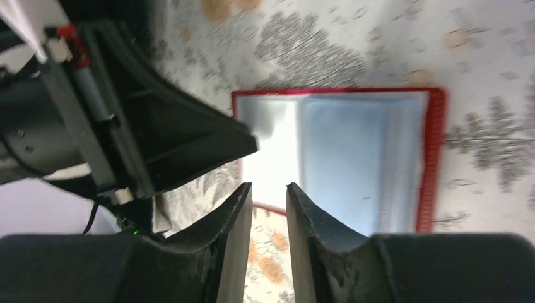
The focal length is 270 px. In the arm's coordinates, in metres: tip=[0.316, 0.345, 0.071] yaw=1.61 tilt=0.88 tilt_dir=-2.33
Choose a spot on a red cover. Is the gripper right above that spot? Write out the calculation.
Red cover: pixel (435, 117)
Spot straight below the gripper: (320, 163)
Error right in the picture ≈ 0.062 m
Error up in the picture ≈ 0.037 m
Picture right, in the arm's axes = (cos(yaw), sin(yaw)) = (cos(1.61), sin(1.61)) = (-0.039, 0.999)
Picture up, in the arm's axes = (-sin(yaw), cos(yaw)) = (-0.999, -0.039)
Move = error right * picture right + error up * picture up = 0.062 * (-0.039, 0.999) + 0.037 * (-0.999, -0.039) = (-0.039, 0.060) m
Target = tip + move = (0.316, 0.345) + (-0.039, 0.060) = (0.277, 0.405) m
Distance to move = sqrt((-0.039)^2 + 0.060^2) = 0.072 m
Lined up (within 0.02 m)? 0.072 >= 0.02, so no
